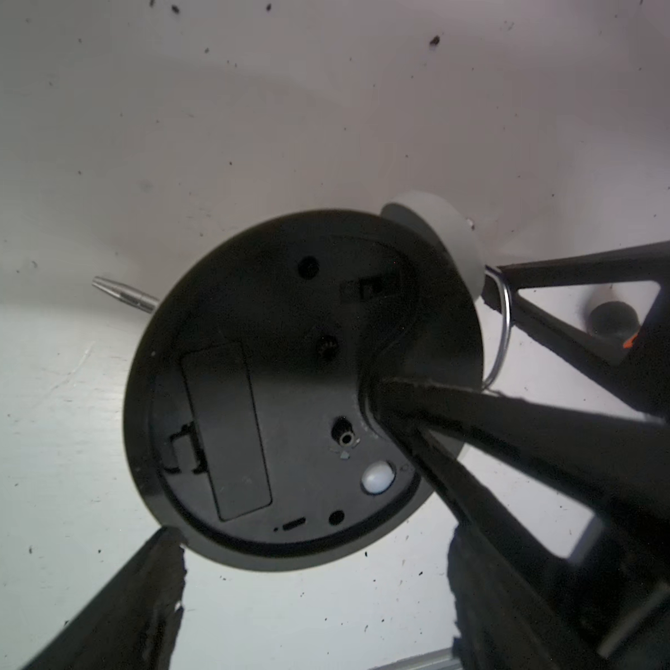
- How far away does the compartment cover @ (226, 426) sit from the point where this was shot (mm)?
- Around 107 millimeters
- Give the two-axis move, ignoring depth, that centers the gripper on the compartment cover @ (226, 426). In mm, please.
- Left by 26 millimeters, up by 17 millimeters
